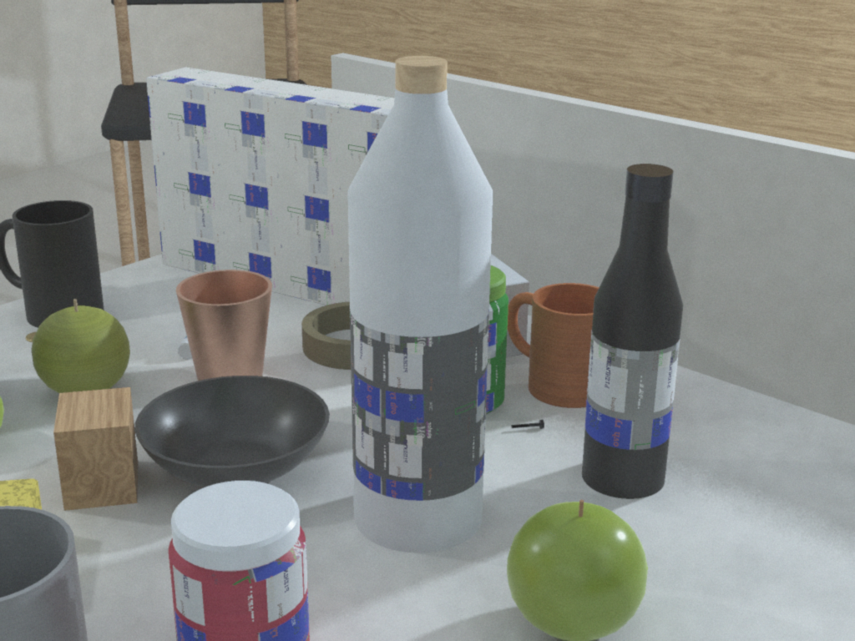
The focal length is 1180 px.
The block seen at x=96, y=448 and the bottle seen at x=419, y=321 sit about 0.254 m from each other.
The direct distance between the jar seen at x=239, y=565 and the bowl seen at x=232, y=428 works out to 0.317 m.
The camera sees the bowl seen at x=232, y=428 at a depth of 0.906 m.
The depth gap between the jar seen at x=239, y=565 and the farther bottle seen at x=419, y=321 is 0.109 m.
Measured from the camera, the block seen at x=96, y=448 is 0.801 m away.
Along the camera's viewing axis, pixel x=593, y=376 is 0.819 m out.
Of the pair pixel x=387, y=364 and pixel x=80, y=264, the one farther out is pixel x=80, y=264.
